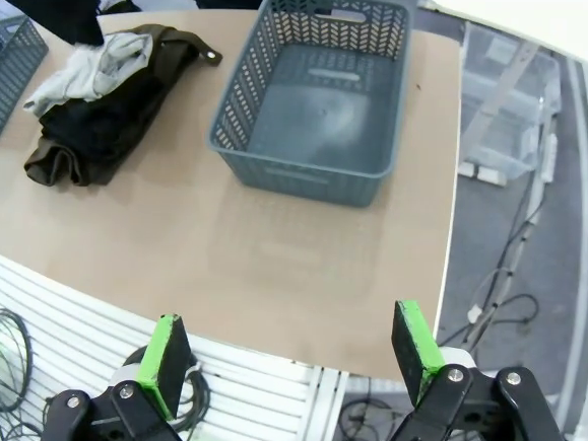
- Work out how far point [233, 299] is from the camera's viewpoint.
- 19.3 in
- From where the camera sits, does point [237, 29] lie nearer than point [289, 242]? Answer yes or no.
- No
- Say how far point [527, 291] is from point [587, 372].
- 18.0 in
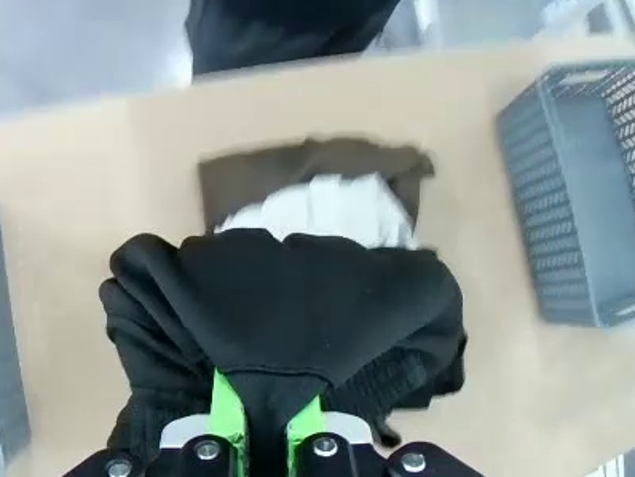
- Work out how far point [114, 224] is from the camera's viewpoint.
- 24.1 in
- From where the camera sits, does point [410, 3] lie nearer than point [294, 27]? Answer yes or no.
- No
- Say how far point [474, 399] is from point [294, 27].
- 20.9 in
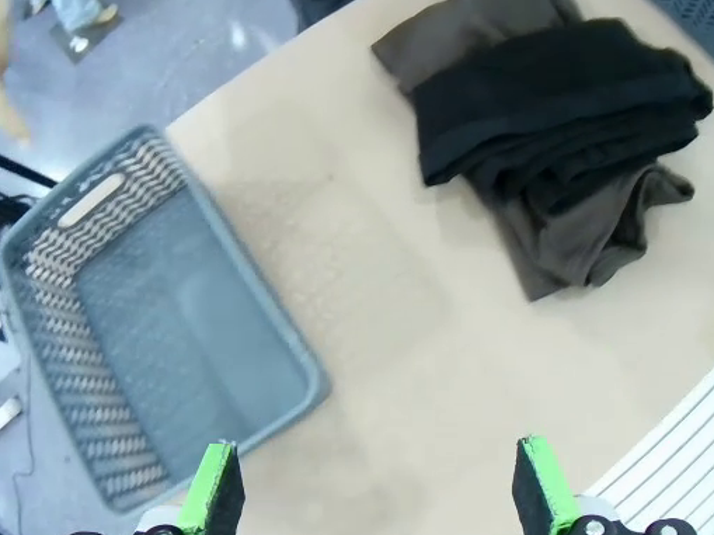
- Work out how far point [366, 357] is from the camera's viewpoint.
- 18.9 in
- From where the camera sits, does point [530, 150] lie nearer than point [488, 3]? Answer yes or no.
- Yes
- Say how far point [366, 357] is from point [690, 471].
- 18.3 in
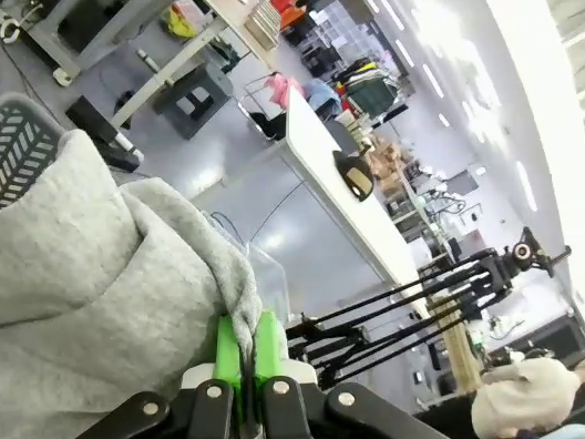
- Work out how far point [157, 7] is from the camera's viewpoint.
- 78.7 in
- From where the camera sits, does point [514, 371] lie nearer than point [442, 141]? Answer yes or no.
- Yes
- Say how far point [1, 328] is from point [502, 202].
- 316.7 in
